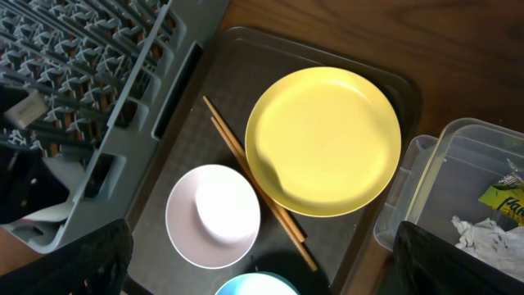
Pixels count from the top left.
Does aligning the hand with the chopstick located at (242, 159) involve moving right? nope
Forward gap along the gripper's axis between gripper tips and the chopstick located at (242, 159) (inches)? Approx. 9.9 in.
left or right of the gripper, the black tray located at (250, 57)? Should be left.
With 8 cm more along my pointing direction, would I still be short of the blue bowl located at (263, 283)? yep
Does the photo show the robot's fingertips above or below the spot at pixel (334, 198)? The robot's fingertips appear below the spot at pixel (334, 198) in the photo.
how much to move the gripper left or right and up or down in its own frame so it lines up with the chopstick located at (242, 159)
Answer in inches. To line the gripper up with the chopstick located at (242, 159) in its own frame, it should move 1.0 in left and 3.8 in down.
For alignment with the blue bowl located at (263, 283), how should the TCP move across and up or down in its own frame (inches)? It's 0.1 in right and 8.2 in down in the gripper's frame.
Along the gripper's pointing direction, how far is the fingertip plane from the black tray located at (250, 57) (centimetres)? Roughly 33.3 cm ahead of the tips.
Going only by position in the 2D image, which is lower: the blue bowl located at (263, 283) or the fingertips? The blue bowl located at (263, 283) is lower in the 2D image.
